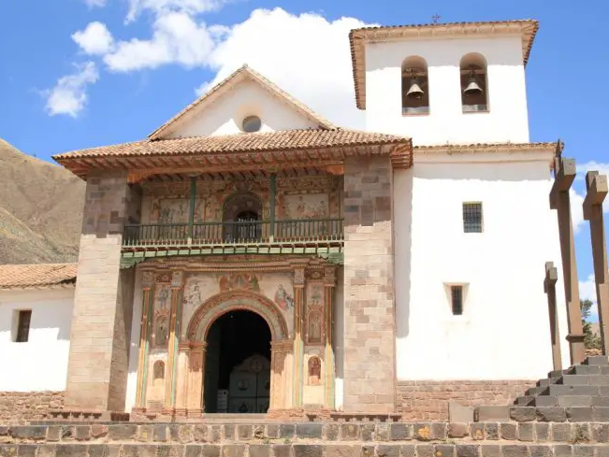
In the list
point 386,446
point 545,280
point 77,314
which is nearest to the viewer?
point 386,446

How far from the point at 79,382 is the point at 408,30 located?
11.9 metres

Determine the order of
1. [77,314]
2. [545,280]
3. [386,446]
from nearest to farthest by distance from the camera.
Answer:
[386,446] → [545,280] → [77,314]

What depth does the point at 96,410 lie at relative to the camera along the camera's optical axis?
55.0 feet

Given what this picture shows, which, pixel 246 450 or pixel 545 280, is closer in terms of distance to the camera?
pixel 246 450

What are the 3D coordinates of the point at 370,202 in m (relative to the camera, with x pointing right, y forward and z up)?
(1.48, 17.36, 0.58)

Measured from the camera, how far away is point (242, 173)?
61.2ft

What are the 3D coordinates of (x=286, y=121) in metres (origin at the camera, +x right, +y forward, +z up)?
(-0.45, 19.57, 2.70)

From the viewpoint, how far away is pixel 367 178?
17.5 m

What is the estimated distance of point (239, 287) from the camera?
1813cm

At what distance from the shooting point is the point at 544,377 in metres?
16.9

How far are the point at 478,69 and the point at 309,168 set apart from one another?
574 cm

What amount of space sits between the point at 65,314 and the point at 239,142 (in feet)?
19.8

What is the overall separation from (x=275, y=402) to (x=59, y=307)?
20.0 feet

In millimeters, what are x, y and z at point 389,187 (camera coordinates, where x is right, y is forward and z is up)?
(1896, 17375, 917)

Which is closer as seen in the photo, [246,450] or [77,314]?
[246,450]

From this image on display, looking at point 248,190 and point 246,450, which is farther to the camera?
point 248,190

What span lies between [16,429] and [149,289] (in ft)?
25.8

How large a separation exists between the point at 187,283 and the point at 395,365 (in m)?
5.22

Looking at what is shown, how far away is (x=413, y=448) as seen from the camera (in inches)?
372

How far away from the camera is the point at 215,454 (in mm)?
9835

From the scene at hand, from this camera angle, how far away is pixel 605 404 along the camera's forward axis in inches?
387

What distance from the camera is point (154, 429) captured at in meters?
10.2
